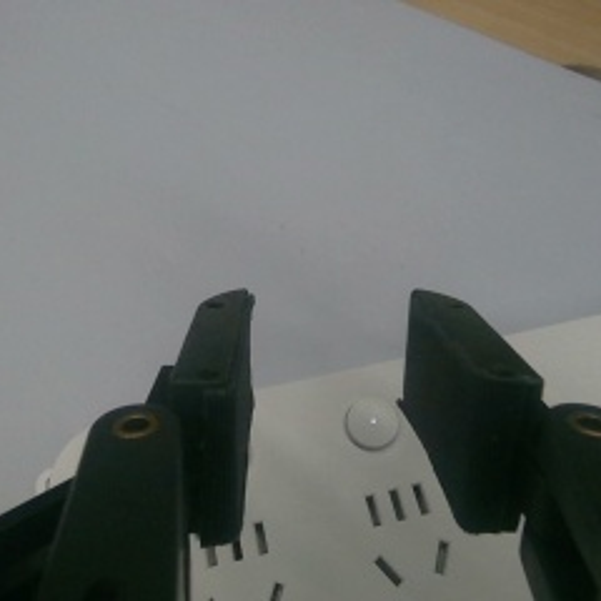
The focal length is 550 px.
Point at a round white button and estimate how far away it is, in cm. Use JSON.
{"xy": [371, 421], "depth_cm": 14.9}
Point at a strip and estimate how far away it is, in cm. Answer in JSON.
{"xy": [582, 369], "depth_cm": 15.6}
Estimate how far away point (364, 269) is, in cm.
21.0
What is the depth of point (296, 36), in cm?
27.5
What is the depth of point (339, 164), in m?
0.234
